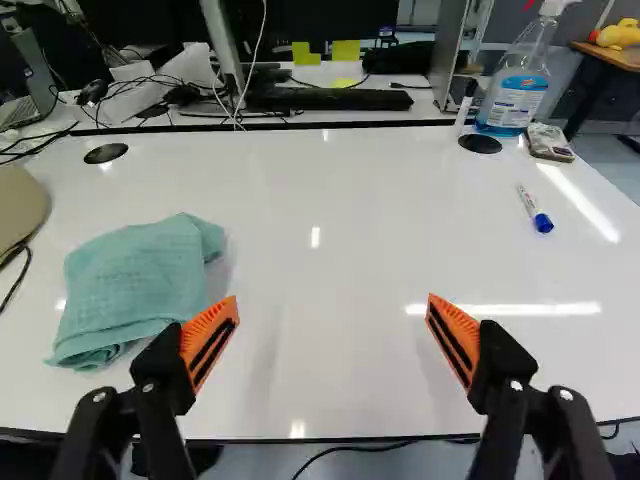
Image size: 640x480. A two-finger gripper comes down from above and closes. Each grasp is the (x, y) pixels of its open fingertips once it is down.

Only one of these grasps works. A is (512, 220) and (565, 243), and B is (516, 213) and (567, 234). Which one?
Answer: B

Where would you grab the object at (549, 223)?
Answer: [[521, 206], [541, 210]]

